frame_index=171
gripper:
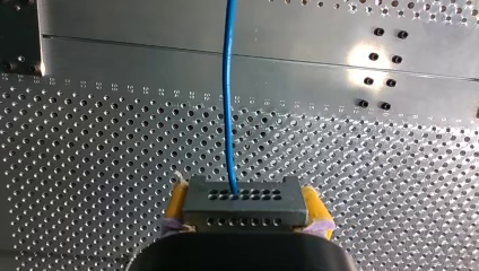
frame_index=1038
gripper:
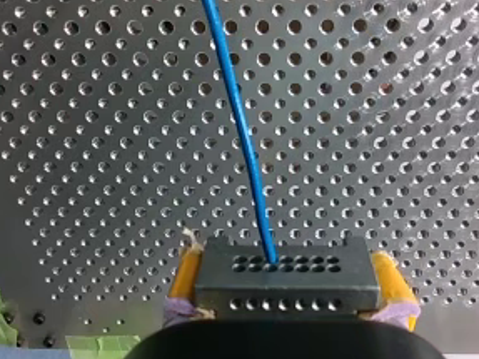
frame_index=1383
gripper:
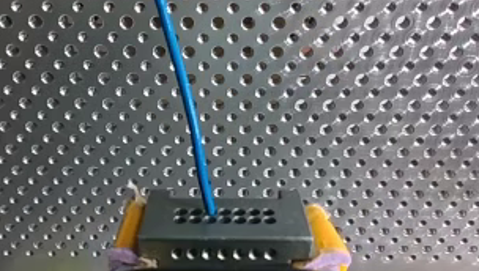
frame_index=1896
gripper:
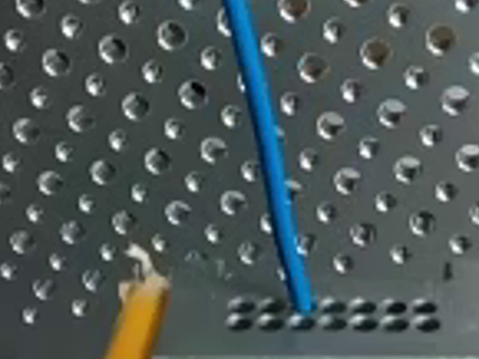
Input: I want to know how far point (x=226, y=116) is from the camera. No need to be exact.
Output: Around 311 mm.
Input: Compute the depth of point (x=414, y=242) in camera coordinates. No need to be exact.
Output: It's 313 mm away.
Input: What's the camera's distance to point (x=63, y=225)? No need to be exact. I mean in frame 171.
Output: I'd say 506 mm.
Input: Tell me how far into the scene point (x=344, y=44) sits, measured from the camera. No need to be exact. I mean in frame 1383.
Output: I'd say 315 mm.
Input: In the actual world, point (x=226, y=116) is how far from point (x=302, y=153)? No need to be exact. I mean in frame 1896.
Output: Around 26 mm, point to point.
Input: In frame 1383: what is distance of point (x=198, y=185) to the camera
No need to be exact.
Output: Close to 371 mm.
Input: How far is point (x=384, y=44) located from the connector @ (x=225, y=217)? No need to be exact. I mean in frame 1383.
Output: ~237 mm
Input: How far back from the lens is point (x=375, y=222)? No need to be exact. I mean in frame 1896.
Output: Estimated at 313 mm.
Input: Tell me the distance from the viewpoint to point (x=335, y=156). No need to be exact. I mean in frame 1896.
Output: It's about 306 mm away.
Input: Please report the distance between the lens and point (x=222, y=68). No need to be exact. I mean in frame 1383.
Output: I'd estimate 320 mm.
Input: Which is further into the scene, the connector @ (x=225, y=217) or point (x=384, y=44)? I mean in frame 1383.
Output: It would be point (x=384, y=44).
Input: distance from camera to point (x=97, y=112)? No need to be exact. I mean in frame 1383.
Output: Its depth is about 341 mm.
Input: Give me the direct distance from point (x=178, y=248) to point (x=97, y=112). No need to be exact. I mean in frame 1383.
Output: I get 253 mm.
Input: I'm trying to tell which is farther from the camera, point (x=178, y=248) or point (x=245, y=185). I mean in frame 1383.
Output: I'd go with point (x=245, y=185).
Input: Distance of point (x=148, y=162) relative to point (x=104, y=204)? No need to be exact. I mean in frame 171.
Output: Estimated: 96 mm.
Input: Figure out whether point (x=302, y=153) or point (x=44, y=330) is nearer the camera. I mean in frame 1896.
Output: Closer: point (x=302, y=153)
